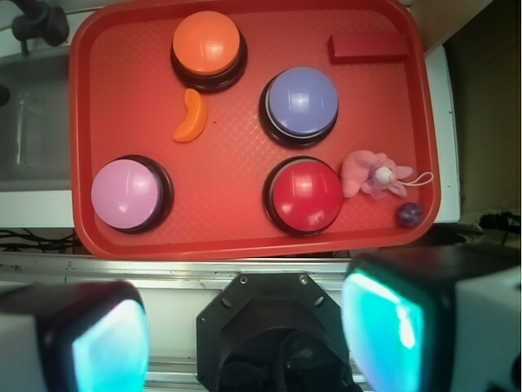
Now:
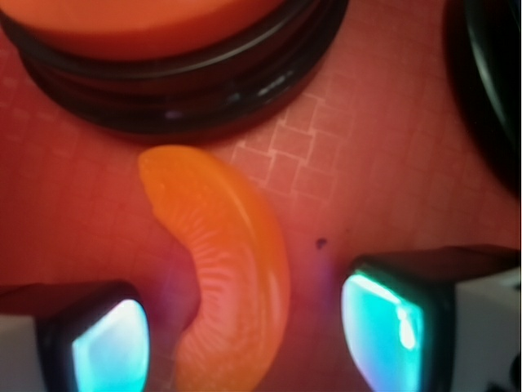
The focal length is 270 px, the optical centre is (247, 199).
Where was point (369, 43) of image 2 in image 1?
[248, 84]
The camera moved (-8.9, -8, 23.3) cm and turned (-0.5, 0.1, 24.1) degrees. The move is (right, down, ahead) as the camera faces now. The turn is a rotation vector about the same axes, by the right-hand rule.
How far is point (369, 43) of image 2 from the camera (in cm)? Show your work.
Match in image 1: (248, 84)
Lens distortion: too large to triangulate
Depth by eye ~ 7.3 cm
